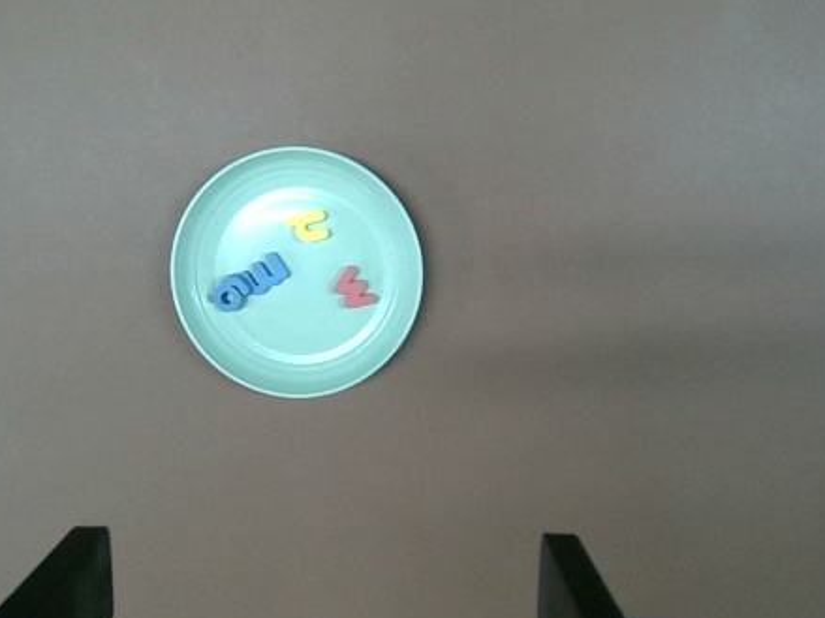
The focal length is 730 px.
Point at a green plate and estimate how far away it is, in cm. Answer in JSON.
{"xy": [295, 271], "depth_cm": 59.6}
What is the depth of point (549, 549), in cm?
14.1
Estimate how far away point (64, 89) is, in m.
0.58
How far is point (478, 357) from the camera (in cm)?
60.7
